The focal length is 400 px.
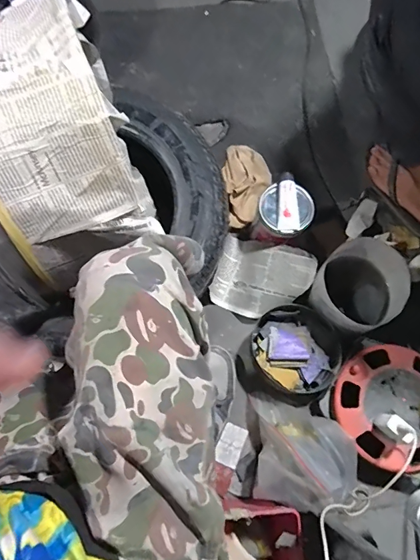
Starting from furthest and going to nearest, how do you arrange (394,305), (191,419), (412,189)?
(412,189) → (394,305) → (191,419)

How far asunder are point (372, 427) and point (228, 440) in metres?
0.25

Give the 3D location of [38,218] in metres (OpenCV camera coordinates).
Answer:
(-0.200, -0.071, 0.462)

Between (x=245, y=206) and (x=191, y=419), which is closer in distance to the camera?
(x=191, y=419)

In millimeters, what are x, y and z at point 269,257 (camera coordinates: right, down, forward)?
(115, -44, 766)

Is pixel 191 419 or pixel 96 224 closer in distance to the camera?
pixel 191 419

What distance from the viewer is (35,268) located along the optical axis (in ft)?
1.69

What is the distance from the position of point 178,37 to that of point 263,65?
0.804 feet

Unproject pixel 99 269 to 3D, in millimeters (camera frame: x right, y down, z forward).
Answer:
(-101, -10, 361)

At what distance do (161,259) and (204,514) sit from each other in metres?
0.23

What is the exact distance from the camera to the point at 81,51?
1.415 ft

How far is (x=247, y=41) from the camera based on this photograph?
1055 mm

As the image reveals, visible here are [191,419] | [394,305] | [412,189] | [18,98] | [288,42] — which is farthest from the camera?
[288,42]

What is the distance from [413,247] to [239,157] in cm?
43.0

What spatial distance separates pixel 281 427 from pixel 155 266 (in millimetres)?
462

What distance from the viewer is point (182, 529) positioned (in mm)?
354

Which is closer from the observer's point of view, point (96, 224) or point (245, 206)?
point (96, 224)

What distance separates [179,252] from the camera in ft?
1.57

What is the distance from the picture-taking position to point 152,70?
1.03 metres

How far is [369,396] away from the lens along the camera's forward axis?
0.68 metres

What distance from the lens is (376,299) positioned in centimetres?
74.2

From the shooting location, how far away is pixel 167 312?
1.152ft

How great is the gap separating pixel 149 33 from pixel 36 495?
1102mm
